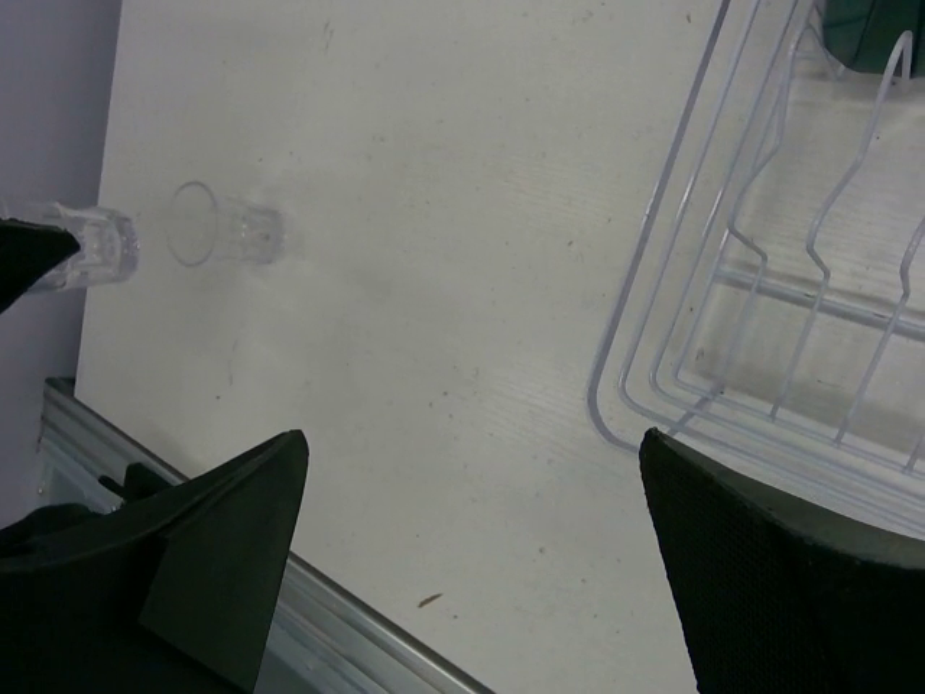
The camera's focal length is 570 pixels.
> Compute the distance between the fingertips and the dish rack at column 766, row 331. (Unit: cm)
21.9 cm
